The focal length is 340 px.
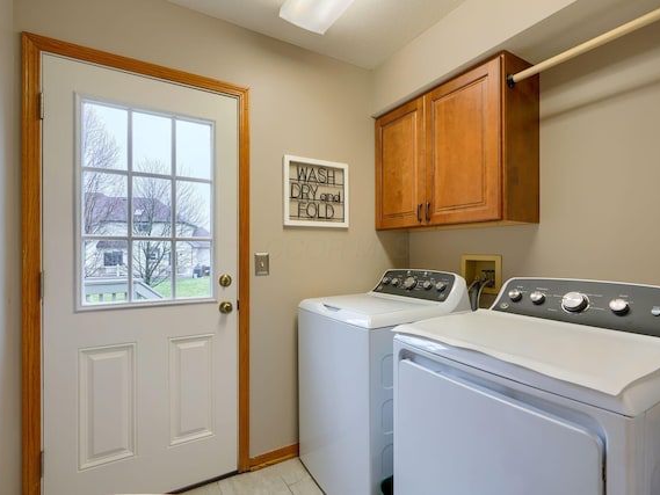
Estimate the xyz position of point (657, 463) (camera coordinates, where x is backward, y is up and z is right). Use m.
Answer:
(-0.66, -0.43, 0.66)

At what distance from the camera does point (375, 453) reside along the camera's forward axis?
132 centimetres

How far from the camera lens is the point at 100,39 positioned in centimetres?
151

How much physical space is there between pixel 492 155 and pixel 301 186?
3.37ft

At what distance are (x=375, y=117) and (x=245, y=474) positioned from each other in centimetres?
226

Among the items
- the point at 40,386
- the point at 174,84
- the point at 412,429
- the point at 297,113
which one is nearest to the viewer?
the point at 412,429

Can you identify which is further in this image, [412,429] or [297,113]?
[297,113]

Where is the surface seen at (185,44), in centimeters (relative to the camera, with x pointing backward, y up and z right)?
(-168, 101, -72)

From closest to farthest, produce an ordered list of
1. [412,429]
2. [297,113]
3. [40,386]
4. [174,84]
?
[412,429], [40,386], [174,84], [297,113]

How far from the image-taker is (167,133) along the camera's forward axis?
1658mm

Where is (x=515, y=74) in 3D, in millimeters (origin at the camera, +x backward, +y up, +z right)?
(-1476, 771, 829)

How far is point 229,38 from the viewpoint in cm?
178

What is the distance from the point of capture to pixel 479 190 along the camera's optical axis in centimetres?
155

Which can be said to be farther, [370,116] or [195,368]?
[370,116]

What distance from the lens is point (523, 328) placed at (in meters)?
1.09

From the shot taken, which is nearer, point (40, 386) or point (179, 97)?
point (40, 386)

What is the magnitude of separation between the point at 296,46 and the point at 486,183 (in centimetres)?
135

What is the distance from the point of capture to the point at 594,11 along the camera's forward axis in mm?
1224

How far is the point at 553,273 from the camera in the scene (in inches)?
61.6

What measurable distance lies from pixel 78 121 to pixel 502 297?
1.95 metres

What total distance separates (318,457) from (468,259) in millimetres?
1334

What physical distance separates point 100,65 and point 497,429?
6.61ft

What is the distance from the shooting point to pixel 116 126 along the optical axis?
5.08 feet
